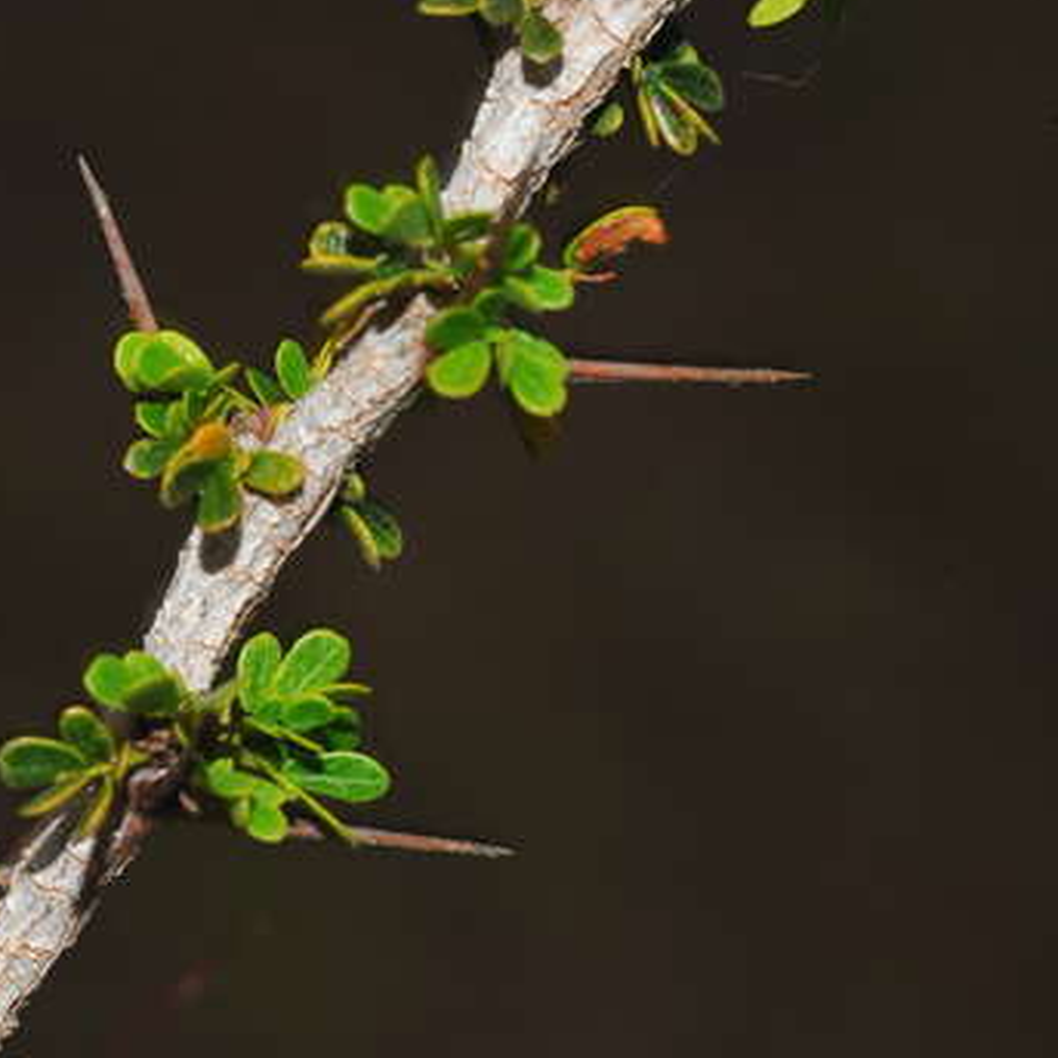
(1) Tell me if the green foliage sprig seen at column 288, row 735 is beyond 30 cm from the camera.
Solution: no
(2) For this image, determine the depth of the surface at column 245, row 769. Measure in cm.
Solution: Depth: 22.3 cm.
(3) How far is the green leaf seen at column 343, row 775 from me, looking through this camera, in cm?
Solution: Close to 22.4 cm.
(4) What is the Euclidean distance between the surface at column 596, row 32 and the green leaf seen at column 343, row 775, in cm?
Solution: Estimated: 5.5 cm.
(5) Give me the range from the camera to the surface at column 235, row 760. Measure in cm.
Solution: It's roughly 22.3 cm from the lens.
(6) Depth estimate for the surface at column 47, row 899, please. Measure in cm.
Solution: 22.0 cm from the camera.
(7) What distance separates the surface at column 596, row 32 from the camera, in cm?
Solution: About 21.3 cm from the camera.
